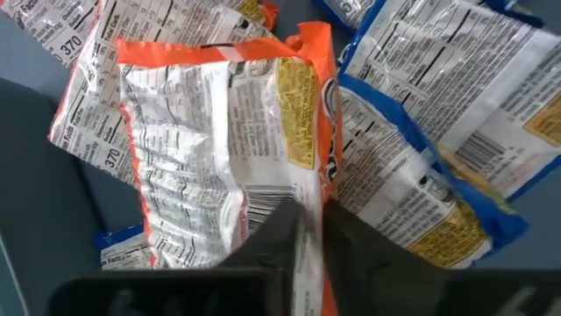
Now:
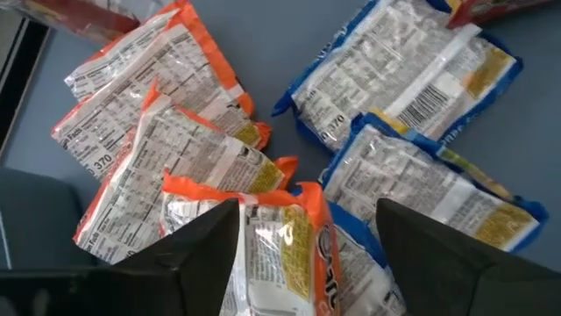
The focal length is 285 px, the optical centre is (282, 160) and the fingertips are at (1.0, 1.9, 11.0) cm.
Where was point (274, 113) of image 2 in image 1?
out of view
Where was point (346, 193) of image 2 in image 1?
[375, 69]
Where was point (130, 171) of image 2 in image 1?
[99, 45]
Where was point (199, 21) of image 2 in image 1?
out of view
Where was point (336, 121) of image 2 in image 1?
out of view
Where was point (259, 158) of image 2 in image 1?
[263, 33]
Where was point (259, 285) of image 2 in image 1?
[251, 162]
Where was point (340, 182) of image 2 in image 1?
[368, 55]
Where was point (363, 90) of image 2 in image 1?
out of view
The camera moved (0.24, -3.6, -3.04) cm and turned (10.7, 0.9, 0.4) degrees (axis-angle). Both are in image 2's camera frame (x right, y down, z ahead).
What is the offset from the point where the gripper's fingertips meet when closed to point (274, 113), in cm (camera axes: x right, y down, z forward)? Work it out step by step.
In image 1: out of view, so can't triangulate
Depth ≈ 20.6 cm
Right of the camera = (x − centre x) × depth ÷ focal length = (274 − 282) × 20.6 ÷ 285 = -0.6 cm
Down from the camera = (y − centre y) × depth ÷ focal length = (113 − 160) × 20.6 ÷ 285 = -3.4 cm
From the fingertips = (right, down, depth) − fingertips = (-0.6, -3.4, 20.6) − (1.0, 1.9, 11.0) = (-1.6, -5.3, 9.6) cm
Between the fingers? no
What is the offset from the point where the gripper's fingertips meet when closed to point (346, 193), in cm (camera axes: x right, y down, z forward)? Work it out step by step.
In image 1: (375, 69)
Lens distortion: small
Corrected for the turn = (375, 69) rotated by (-10.7, -0.9, -0.4) degrees = (366, 125)
Shift in y = 125 − 193 = -68 px
Pixels from centre = 125 − 160 = -35 px
Depth = (focal length × move down − pixels from centre × move ahead) ÷ shift = (285 × (-3.6) − (-35) × (-3.04)) ÷ (-68) = (-1026 − 106.4) ÷ (-68) = -1132.4 ÷ (-68) = 16.7 cm
Right of the camera = (x − centre x) × depth ÷ focal length = (346 − 282) × 16.7 ÷ 285 = 3.8 cm
Down from the camera = (y − centre y) × depth ÷ focal length = (193 − 160) × 16.7 ÷ 285 = 1.9 cm
From the fingertips = (right, down, depth) − fingertips = (3.8, 1.9, 16.7) − (1.0, 1.9, 11.0) = (2.8, 0.0, 5.7) cm
Between the fingers? no
